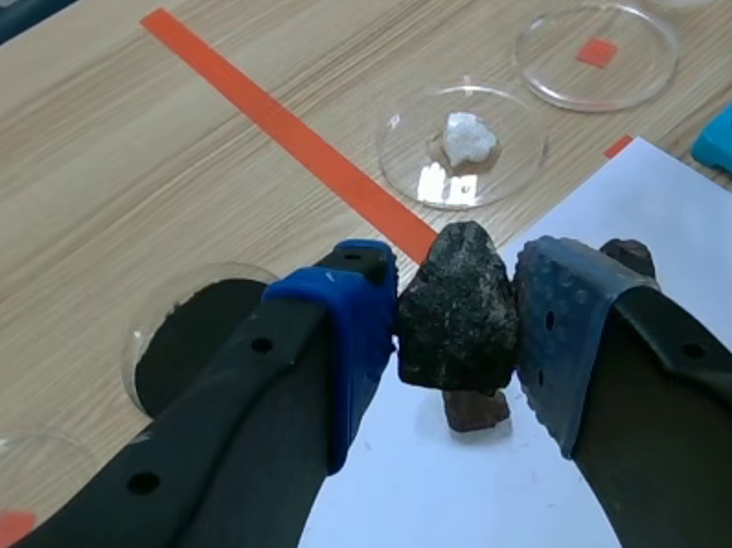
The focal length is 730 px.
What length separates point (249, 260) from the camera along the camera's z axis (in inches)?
14.97

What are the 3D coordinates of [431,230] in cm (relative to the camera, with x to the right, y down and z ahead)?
(3.4, -2.2, 37.1)

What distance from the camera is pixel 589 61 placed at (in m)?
0.421

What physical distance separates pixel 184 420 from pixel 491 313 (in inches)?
2.93

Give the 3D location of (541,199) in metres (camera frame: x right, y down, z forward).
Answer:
(0.090, -0.038, 0.370)

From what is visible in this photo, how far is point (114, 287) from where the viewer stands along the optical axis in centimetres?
38.5

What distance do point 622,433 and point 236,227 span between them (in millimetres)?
309

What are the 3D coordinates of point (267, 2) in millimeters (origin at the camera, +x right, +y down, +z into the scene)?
(-68, -189, 505)

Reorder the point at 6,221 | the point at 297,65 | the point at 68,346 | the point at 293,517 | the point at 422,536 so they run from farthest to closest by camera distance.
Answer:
the point at 297,65, the point at 6,221, the point at 68,346, the point at 422,536, the point at 293,517

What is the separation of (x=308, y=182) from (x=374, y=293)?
0.908 feet

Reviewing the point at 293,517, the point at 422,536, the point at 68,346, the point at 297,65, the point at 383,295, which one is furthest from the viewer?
the point at 297,65

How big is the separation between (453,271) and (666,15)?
36.7 centimetres

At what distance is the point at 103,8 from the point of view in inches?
21.09

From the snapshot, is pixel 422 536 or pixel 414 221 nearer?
pixel 422 536

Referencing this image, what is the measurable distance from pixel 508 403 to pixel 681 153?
169mm

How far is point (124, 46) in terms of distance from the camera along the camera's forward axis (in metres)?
0.503

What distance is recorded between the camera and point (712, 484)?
8.8cm

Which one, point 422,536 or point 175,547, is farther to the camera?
point 422,536

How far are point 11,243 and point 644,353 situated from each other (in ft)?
1.300

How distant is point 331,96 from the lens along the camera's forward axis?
17.32 inches

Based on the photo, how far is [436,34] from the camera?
457 mm

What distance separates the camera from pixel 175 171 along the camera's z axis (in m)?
0.426

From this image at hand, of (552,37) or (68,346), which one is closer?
(68,346)
